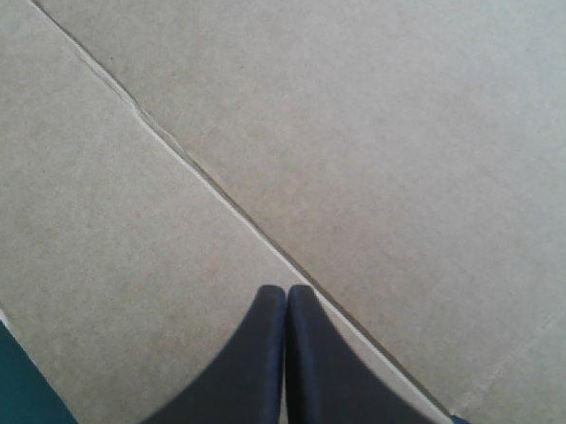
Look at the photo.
How far is the spot at (48, 278) from me, looking through this camera?
It's 22.2 cm away.
Depth to the spot at (144, 205), please.
Roughly 22.8 cm from the viewpoint.
Is the spot at (179, 413) or the spot at (329, 247) the nearer one?
The spot at (179, 413) is nearer the lens.
Which object has the greater depth, the spot at (153, 362) or the spot at (301, 290)?
My answer is the spot at (153, 362).
Based on this photo, what's the distance between the spot at (144, 205) and the spot at (296, 253)?
~7.7 cm
